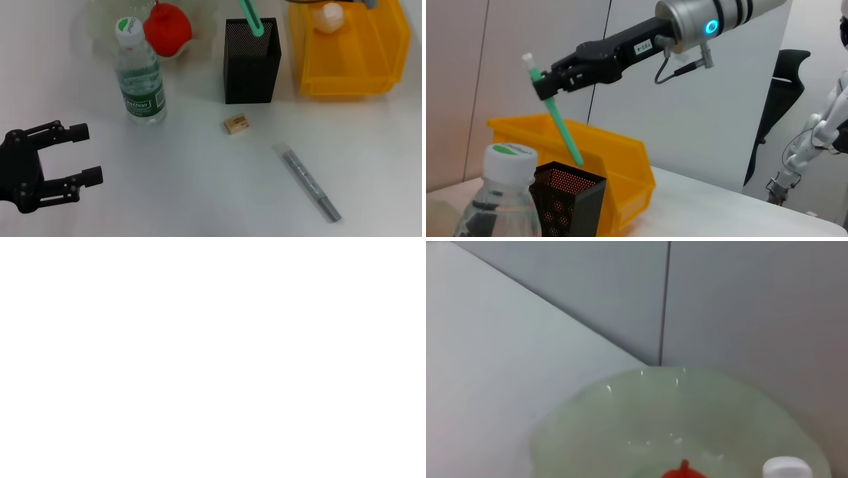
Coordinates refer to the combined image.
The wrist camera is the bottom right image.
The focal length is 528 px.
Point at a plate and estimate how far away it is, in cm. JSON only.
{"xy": [630, 414], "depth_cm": 45.3}
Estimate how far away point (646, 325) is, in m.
0.541
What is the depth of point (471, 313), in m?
0.620
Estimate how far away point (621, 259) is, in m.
0.525
